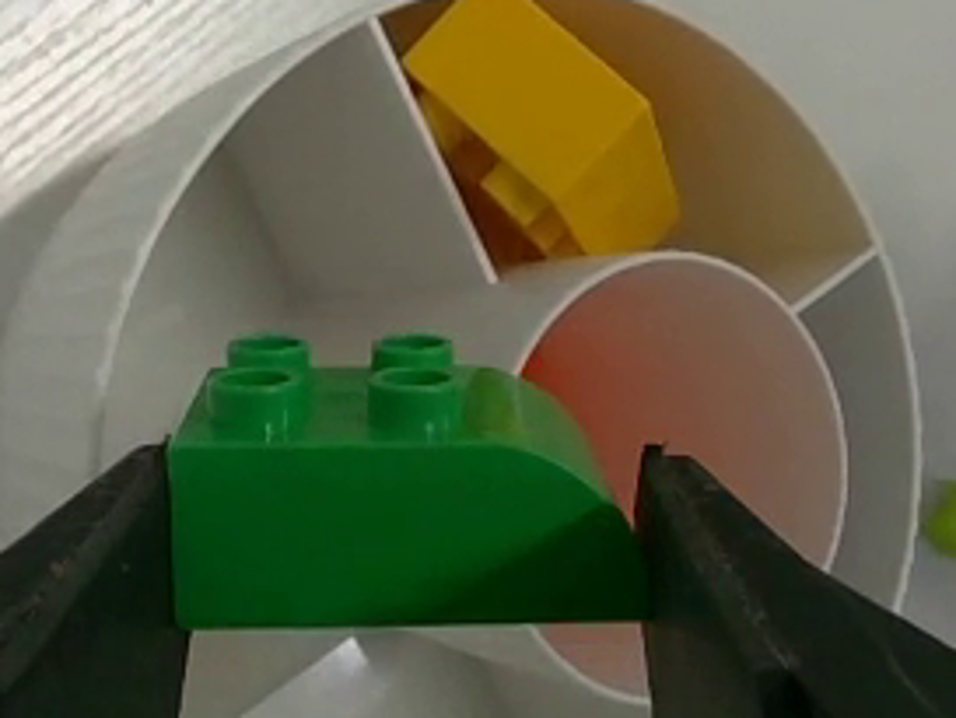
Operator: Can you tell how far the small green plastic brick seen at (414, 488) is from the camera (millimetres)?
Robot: 132 mm
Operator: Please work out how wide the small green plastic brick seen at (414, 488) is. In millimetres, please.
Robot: 41 mm
